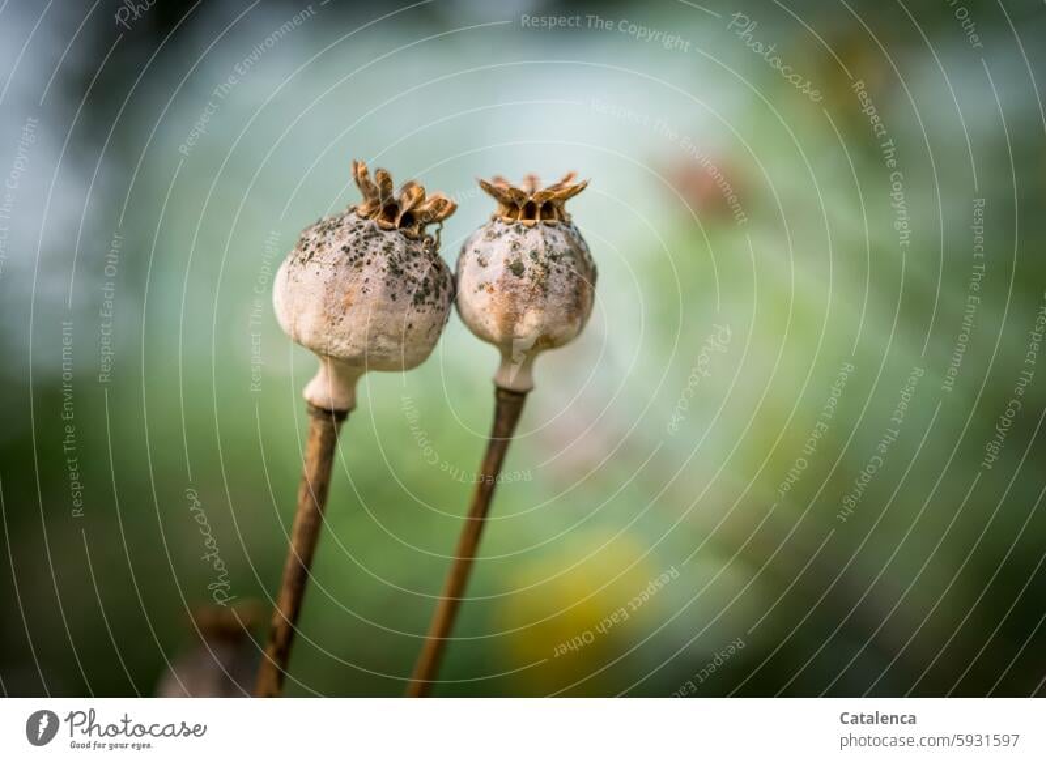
Longest side of the seed pod crown located at (x=532, y=199) — how long? A rough figure will do. Tell me briefly. -> close to 2 centimeters
Determine the length of the speckled seed capsule located at (x=366, y=286). A rough figure will do. Tell me briefly. -> Estimated 4 centimeters.
please estimate depth for the seed pod crown located at (x=532, y=199)
A rough figure will do. Tell me briefly. -> The depth is 22 centimeters.
how wide the speckled seed capsule located at (x=366, y=286) is? A rough figure will do. Tell me briefly. -> 3 centimeters, roughly.
